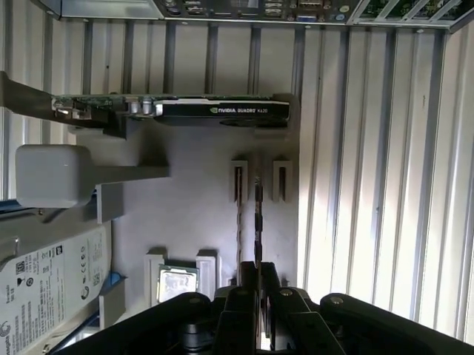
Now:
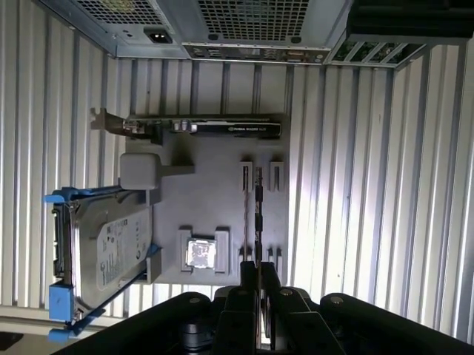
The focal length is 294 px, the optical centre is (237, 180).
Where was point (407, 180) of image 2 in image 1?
[461, 185]
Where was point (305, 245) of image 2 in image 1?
[320, 274]
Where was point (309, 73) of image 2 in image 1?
[326, 38]
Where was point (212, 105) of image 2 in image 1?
[194, 83]
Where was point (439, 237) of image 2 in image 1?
out of view
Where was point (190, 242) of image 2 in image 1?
[163, 272]
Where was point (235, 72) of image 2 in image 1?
[224, 38]
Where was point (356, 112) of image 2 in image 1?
[391, 91]
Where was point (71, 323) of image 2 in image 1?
out of view
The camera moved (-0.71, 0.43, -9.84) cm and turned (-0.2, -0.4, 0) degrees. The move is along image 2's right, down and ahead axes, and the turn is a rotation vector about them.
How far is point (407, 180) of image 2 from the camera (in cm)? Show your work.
Match in image 1: (461, 185)
Lens distortion: small
Without the rotation = (461, 185) rotated by (0.2, 0.4, 0) degrees = (464, 184)
Parallax in x = 464 − 407 = 57 px
Pixels from centre = 464 − 237 = 227 px
Depth = (focal length × move right − pixels from centre × move ahead) ÷ parallax = (294 × (-0.71) − 227 × (-9.84)) ÷ 57 = (-208.74 − (-2233.68)) ÷ 57 = 2024.94 ÷ 57 = 35.5 cm
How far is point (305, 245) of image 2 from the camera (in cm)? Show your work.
Match in image 1: (320, 274)
Lens distortion: small
Without the rotation = (320, 274) rotated by (0.2, 0.4, 0) degrees = (322, 273)
Parallax in y = 273 − 245 = 28 px
Pixels from centre = 273 − 180 = 93 px
Depth = (focal length × move down − pixels from centre × move ahead) ÷ parallax = (294 × 0.43 − 93 × (-9.84)) ÷ 28 = (126.42 − (-915.12)) ÷ 28 = 1041.54 ÷ 28 = 37.2 cm
